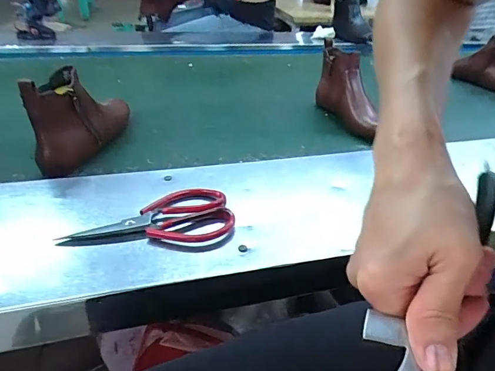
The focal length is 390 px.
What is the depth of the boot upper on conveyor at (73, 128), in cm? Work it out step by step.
Opposite edges: (34, 136), (129, 106)
Actual span ≈ 16.2 cm
Span in the image = √((129 − 34)² + (136 − 106)²) = 100 px
Distance from the camera = focal length × actual span / span in the image = 390 × 16.2 / 100 = 63.2 cm
